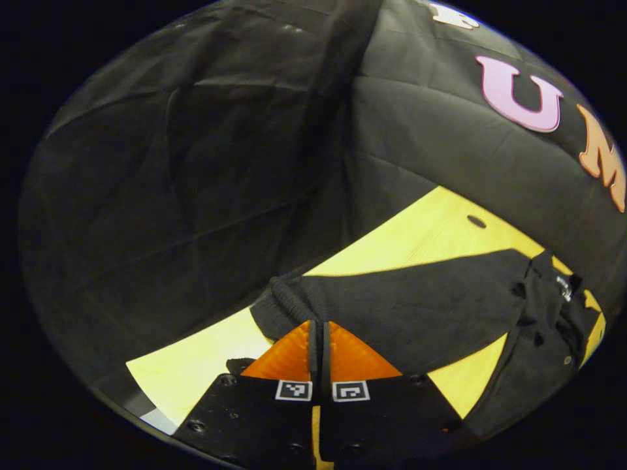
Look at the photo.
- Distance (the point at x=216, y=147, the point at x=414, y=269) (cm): 42
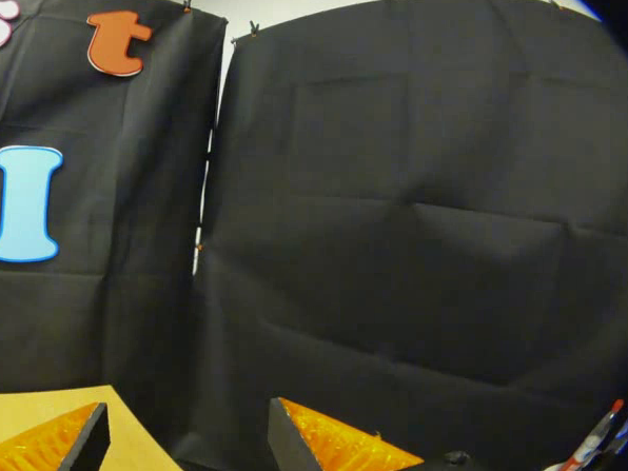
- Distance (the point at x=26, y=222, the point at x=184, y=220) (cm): 45
